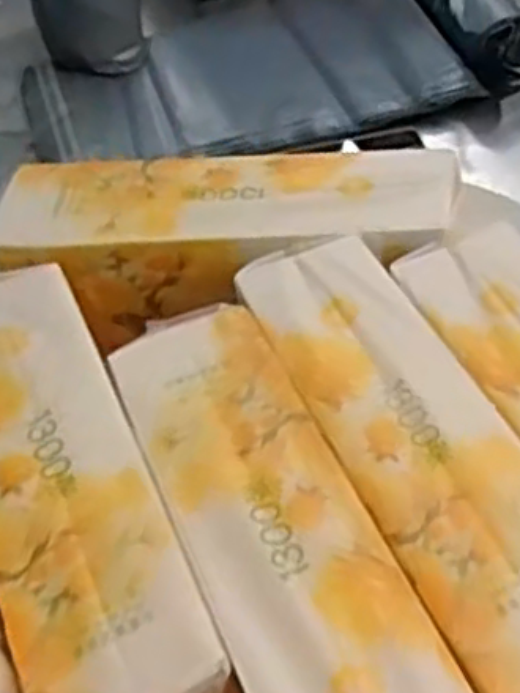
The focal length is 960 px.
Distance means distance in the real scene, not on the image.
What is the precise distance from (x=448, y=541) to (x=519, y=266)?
0.200m

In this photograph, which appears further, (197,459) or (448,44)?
(448,44)

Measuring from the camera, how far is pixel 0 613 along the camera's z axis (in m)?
0.461

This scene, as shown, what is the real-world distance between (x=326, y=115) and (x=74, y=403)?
1.557 ft

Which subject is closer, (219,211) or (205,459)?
(205,459)

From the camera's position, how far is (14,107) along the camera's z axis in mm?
993

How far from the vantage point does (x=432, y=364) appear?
0.526 m

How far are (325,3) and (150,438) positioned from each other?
0.693 meters

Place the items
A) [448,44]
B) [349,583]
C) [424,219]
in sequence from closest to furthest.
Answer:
[349,583]
[424,219]
[448,44]

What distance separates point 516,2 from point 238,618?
67.8 centimetres

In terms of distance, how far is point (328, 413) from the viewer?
51.3cm

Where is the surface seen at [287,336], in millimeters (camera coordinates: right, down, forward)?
(16, -6, 556)

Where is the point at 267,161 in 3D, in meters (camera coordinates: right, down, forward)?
(0.006, -0.131, 0.679)

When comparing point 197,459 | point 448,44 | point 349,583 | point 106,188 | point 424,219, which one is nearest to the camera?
point 349,583

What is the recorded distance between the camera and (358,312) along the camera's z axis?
0.556 metres

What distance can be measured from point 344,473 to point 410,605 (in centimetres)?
8.0

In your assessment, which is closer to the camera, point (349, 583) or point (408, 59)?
point (349, 583)

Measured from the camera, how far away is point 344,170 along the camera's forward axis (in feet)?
2.153

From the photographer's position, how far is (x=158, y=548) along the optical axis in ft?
1.550

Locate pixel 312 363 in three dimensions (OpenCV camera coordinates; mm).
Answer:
(30, 9, 539)

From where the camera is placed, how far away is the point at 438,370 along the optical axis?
522mm

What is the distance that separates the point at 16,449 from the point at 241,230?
202 millimetres

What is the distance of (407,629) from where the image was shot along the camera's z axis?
427mm
